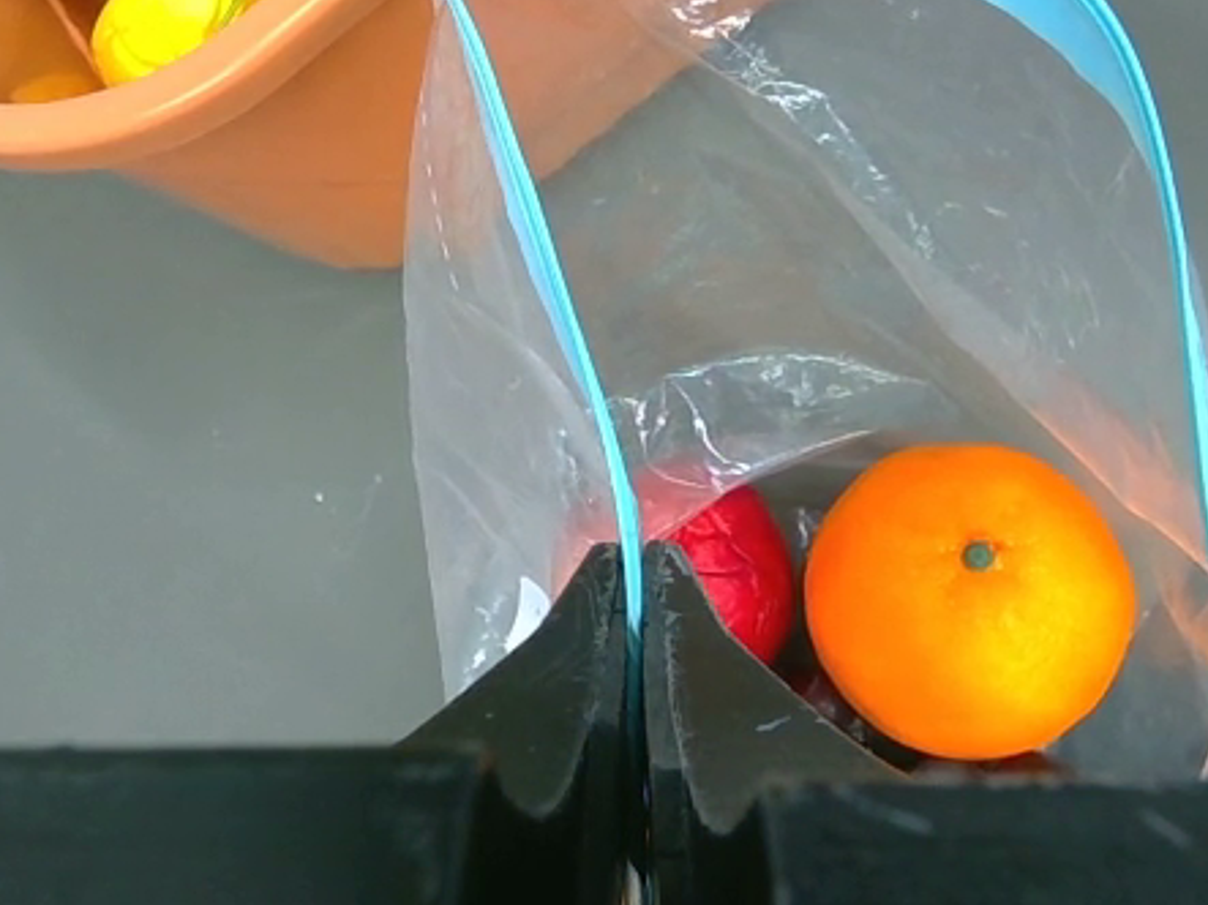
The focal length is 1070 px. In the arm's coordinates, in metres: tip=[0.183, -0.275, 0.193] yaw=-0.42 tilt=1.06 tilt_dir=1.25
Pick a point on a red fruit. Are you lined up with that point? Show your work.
Red fruit: pixel (732, 568)
Going straight down, the gripper lands at: (754, 602)
Gap right in the picture ≈ 0.000 m
Gap up in the picture ≈ 0.007 m
Picture right, in the arm's axes = (cos(yaw), sin(yaw)) = (cos(-0.42), sin(-0.42)) = (0.913, -0.408)
Picture up, in the arm's axes = (-sin(yaw), cos(yaw)) = (0.408, 0.913)
Move = gap right · picture right + gap up · picture up = 0.000 · (0.913, -0.408) + 0.007 · (0.408, 0.913) = (0.003, 0.006) m
New position = tip + move = (0.183, -0.275) + (0.003, 0.006) = (0.186, -0.269) m
Distance to move = √(0.003² + 0.006²) = 0.007 m
Lined up (within 0.02 m)? 0.007 < 0.02, so yes
